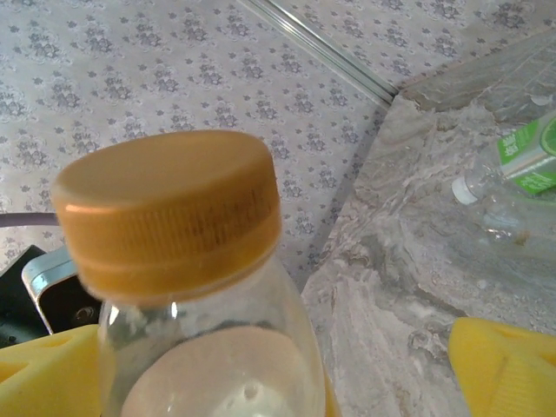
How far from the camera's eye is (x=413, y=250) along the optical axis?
0.471 metres

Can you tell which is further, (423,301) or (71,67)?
(71,67)

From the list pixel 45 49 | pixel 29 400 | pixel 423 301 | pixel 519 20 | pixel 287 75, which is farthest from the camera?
pixel 287 75

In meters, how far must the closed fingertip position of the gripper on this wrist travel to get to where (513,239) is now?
0.356

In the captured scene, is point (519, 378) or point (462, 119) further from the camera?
point (462, 119)

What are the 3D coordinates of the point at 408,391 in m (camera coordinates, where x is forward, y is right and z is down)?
(0.375, 0.145, 0.204)

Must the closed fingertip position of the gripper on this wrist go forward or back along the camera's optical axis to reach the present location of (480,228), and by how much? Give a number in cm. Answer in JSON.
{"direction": "forward", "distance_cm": 29.9}

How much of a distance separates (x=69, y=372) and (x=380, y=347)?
432 mm

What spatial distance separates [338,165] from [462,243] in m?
0.404

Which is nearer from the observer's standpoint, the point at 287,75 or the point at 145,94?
the point at 145,94

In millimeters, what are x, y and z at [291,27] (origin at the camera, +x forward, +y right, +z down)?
(692, 25, -373)

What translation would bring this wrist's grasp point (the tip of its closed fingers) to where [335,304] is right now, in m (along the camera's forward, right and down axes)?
(0.474, 0.094, 0.125)

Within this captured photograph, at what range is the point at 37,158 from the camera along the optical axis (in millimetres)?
579

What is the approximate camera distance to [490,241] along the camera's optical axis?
14.72 inches

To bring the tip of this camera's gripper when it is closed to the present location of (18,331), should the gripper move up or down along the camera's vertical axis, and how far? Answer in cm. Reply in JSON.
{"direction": "down", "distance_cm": 3.0}

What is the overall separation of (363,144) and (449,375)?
0.549 meters

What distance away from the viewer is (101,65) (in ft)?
1.979

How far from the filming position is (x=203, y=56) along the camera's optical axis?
2.165ft

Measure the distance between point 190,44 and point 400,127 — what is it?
435mm

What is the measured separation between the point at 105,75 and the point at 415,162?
0.565 meters

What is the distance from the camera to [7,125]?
561 millimetres

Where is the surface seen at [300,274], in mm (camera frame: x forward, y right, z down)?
(761, 47, 146)

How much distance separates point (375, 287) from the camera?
1.646 feet

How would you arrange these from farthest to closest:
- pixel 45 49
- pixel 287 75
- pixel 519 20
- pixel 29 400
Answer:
1. pixel 287 75
2. pixel 45 49
3. pixel 519 20
4. pixel 29 400

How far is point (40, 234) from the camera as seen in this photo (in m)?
0.552

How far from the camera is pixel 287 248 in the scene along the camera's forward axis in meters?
0.746

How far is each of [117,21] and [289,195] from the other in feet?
1.515
